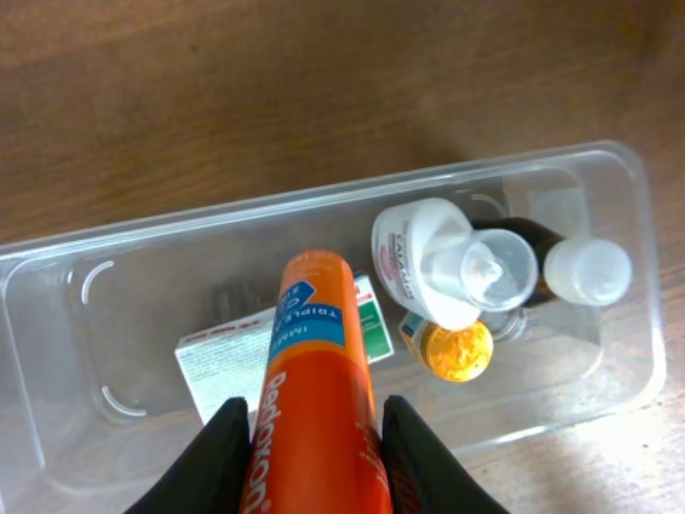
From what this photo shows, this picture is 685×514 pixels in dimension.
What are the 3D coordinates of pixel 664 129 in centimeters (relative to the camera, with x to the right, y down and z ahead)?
(22.9, -9.1, 33.8)

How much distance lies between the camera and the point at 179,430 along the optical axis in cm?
29.9

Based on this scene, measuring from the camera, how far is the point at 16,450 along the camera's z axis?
0.206 meters

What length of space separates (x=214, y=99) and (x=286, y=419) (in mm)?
252

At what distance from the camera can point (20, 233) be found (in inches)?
10.91

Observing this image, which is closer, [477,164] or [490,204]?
[477,164]

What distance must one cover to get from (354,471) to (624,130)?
348 mm

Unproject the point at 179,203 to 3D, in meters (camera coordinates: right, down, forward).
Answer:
(-0.104, -0.034, 0.289)

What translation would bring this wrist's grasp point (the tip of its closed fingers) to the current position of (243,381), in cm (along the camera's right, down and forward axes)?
(-5.2, 3.8, 17.1)

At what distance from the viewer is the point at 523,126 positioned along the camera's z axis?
1.055 ft

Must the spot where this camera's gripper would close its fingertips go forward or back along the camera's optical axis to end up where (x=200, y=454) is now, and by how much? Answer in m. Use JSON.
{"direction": "back", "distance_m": 0.026}

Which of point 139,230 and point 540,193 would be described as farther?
point 540,193

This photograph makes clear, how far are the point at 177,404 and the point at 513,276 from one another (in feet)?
0.755

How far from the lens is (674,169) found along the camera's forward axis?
0.341 metres

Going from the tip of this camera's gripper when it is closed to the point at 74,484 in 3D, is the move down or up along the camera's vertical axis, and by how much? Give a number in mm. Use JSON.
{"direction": "down", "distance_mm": 82}

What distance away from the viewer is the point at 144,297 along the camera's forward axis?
0.289m

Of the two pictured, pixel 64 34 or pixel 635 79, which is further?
pixel 635 79

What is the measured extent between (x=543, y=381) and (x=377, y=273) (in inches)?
5.78

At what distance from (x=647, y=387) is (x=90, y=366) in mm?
315

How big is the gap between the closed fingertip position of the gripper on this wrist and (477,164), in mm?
155

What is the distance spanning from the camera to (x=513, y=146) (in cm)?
32.2

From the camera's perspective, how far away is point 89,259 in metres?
0.281

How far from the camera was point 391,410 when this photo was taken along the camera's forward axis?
86mm

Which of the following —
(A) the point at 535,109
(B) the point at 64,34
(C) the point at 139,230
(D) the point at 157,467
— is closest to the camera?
(C) the point at 139,230

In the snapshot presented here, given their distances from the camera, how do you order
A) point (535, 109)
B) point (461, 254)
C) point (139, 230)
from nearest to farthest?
point (461, 254)
point (139, 230)
point (535, 109)

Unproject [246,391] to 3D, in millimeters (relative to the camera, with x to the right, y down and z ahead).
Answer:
(-56, 78, 267)

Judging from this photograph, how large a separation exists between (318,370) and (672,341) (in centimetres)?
35.9
